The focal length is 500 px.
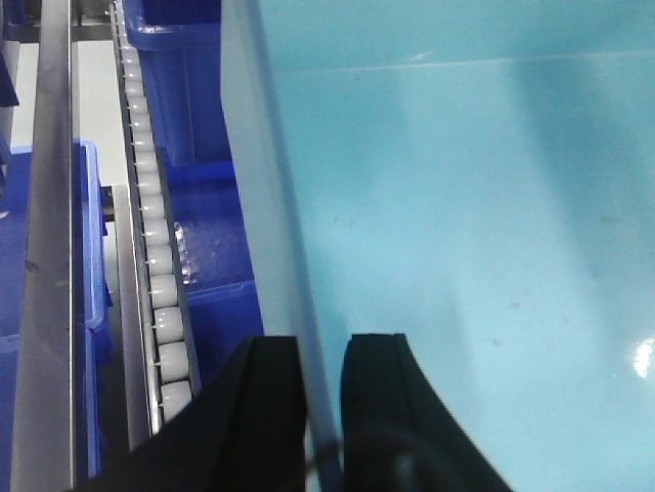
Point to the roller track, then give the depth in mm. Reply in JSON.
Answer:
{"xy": [157, 278], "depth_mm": 476}

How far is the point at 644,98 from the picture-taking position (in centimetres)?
25.2

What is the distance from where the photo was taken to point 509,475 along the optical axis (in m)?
0.199

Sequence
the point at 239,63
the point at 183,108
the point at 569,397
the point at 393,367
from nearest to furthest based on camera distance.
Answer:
1. the point at 393,367
2. the point at 239,63
3. the point at 569,397
4. the point at 183,108

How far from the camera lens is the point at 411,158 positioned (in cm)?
22.7

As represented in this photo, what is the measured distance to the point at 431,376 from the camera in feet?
0.692

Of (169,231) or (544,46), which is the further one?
(169,231)

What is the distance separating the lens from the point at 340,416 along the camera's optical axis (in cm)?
8.7

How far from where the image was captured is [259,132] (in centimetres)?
14.0

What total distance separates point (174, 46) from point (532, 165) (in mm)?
327

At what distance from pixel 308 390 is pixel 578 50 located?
236mm

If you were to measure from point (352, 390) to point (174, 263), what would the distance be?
0.424m

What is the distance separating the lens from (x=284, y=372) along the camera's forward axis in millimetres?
99

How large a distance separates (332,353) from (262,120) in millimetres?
111

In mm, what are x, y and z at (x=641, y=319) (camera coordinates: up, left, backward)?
(-43, -144, -225)

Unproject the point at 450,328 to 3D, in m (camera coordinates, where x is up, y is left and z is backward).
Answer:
(-0.044, -0.057, -0.214)

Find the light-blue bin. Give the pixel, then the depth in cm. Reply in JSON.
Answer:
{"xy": [461, 205], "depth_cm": 22.4}

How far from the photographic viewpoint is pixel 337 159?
0.228 meters

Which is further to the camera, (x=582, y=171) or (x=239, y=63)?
(x=582, y=171)
